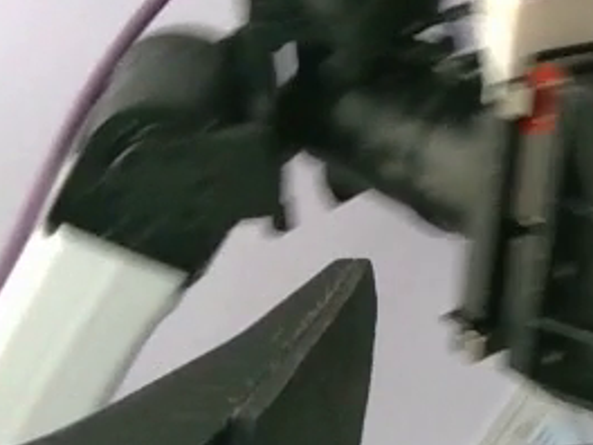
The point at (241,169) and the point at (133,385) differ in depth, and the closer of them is the point at (241,169).
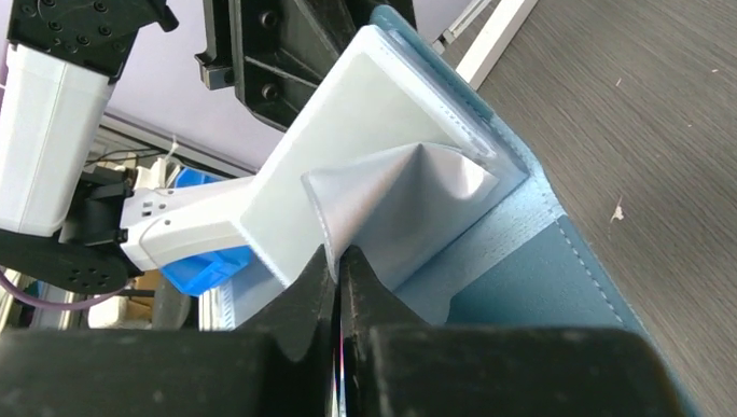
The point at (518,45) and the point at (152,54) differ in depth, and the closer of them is the point at (518,45).
